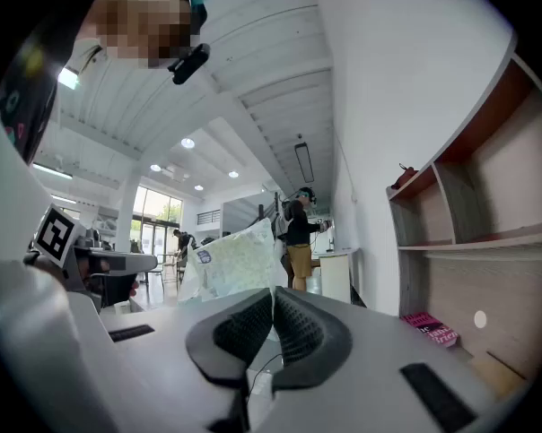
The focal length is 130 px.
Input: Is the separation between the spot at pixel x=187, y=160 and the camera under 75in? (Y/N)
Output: N.
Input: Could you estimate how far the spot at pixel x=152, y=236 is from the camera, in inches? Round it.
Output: 196in.
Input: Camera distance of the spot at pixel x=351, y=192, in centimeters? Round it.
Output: 169cm.
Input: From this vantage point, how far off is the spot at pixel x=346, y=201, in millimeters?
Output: 2082mm.
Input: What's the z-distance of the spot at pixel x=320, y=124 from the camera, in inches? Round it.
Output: 74in.
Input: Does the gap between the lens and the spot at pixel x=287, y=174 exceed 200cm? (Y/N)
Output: Y.
